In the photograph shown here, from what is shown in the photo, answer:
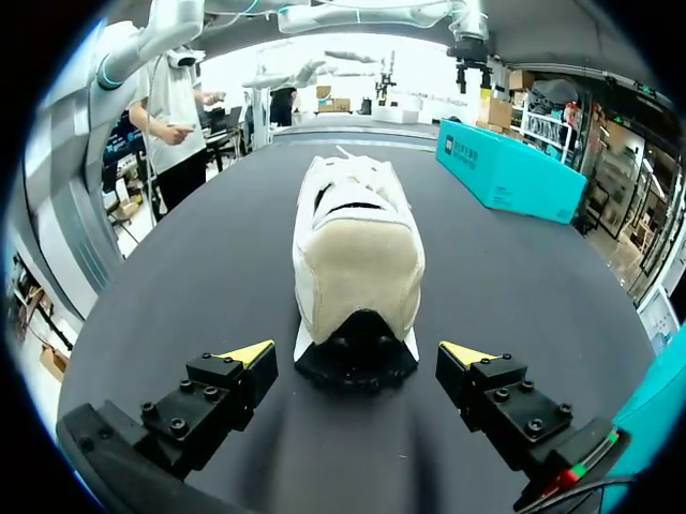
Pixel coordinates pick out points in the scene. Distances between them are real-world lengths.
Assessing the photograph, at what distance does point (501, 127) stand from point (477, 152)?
8.151 ft

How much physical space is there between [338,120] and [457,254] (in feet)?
5.922

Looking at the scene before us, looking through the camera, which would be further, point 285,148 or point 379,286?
point 285,148

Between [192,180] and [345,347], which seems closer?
[345,347]

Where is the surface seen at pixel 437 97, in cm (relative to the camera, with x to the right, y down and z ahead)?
(137.3, -285.5, 291.8)

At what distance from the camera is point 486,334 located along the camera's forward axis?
17.8 cm

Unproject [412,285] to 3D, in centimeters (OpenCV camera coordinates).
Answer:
(2.5, 1.0, 10.2)

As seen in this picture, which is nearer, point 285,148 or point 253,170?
point 253,170

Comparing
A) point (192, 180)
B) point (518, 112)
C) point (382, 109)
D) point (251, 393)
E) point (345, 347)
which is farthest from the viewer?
point (518, 112)

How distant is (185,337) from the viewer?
159 millimetres

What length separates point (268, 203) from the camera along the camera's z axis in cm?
35.7

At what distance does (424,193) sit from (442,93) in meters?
3.939

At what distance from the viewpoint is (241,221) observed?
31.4 cm

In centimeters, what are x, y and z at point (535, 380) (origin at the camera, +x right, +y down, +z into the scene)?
(15.9, 10.5, 13.4)

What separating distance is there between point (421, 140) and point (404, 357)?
1.238 meters

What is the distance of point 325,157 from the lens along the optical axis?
586mm

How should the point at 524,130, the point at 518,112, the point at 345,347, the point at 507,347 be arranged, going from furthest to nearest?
the point at 518,112 > the point at 524,130 > the point at 507,347 > the point at 345,347

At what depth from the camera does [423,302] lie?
0.208m

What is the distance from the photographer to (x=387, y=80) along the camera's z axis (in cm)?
121.3

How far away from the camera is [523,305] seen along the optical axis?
0.202 meters

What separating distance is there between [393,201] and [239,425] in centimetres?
17.2

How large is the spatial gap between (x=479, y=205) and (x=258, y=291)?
1.363 ft

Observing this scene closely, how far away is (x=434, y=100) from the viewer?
2.947 m
